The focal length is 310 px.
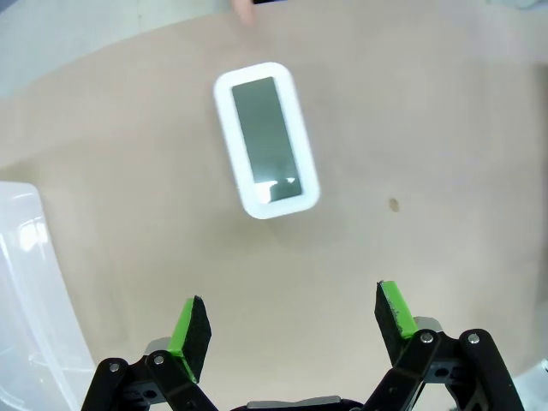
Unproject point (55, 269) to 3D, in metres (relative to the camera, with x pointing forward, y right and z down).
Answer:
(0.322, -0.279, 0.077)

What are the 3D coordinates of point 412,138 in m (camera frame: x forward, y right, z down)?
(0.309, 0.152, -0.078)

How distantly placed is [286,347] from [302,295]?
0.238ft

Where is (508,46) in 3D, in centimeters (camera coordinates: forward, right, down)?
(28.6, 31.5, -21.8)

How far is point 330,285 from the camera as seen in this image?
1.099 ft

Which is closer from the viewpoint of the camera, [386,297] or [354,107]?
[386,297]

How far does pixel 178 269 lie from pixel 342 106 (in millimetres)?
251

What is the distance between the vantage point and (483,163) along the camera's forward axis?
0.311 metres

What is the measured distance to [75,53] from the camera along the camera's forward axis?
29.2 cm

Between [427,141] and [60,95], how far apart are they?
0.438 m

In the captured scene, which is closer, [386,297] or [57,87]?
[386,297]

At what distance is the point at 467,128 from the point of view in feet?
1.001

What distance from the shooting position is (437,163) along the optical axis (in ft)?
1.024

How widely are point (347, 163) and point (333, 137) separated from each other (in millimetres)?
30

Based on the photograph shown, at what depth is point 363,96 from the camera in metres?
0.303

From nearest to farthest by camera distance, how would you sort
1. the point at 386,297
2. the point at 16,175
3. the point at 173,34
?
the point at 386,297
the point at 173,34
the point at 16,175

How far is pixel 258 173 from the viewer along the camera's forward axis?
27.2 cm

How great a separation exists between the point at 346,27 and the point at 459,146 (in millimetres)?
185

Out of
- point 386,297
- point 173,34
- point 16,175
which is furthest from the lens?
point 16,175

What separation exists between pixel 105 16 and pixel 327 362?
0.511m

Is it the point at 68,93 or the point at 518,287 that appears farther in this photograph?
the point at 518,287

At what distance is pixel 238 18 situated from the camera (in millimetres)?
289

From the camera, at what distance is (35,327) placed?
244mm
